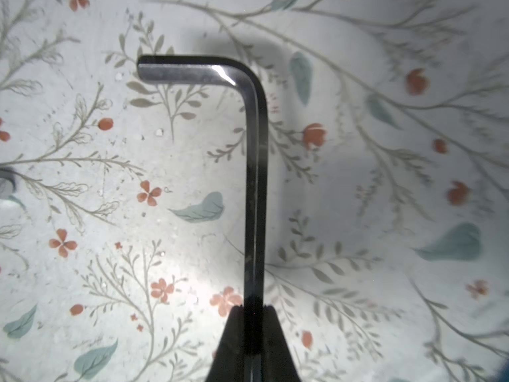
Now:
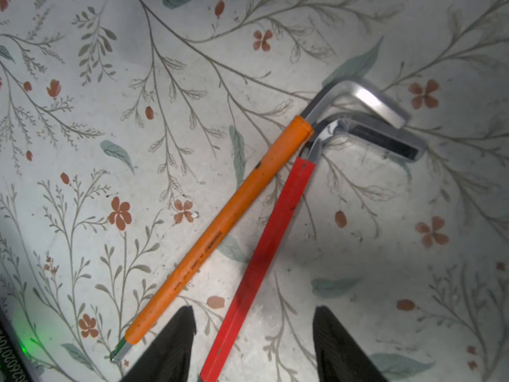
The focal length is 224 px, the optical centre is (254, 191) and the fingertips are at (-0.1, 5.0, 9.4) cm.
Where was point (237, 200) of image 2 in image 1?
out of view
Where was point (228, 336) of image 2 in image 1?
out of view
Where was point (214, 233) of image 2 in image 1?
out of view
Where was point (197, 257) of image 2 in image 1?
out of view
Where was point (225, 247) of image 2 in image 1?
out of view
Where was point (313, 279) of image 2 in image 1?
[3, 327]
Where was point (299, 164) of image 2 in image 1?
out of view
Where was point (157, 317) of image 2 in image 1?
out of view
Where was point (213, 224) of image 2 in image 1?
out of view
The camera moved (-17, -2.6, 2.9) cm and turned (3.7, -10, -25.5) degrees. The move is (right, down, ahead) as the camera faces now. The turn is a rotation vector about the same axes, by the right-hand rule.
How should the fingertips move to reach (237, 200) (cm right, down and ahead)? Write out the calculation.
Same point in image 1: out of view, so can't triangulate
Depth by eye ≈ 12.0 cm
Right of the camera = (x - centre x) * depth / focal length = (237 - 254) * 12.0 / 224 = -0.9 cm
Down from the camera = (y - centre y) * depth / focal length = (200 - 191) * 12.0 / 224 = 0.5 cm
From the fingertips = (right, down, depth) - fingertips = (-0.9, 0.5, 12.0) - (-0.1, 5.0, 9.4) = (-0.8, -4.5, 2.6) cm
If I closed now, would that point be between the fingertips? no
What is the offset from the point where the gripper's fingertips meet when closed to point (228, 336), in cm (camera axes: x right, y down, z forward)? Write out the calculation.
Same point in image 1: out of view, so can't triangulate
Depth by eye ≈ 12.1 cm
Right of the camera ≈ -1.4 cm
Down from the camera ≈ 7.4 cm
From the fingertips = (right, down, depth) - fingertips = (-1.4, 7.4, 12.1) - (-0.1, 5.0, 9.4) = (-1.3, 2.4, 2.7) cm
If I closed now, would that point be between the fingertips? no
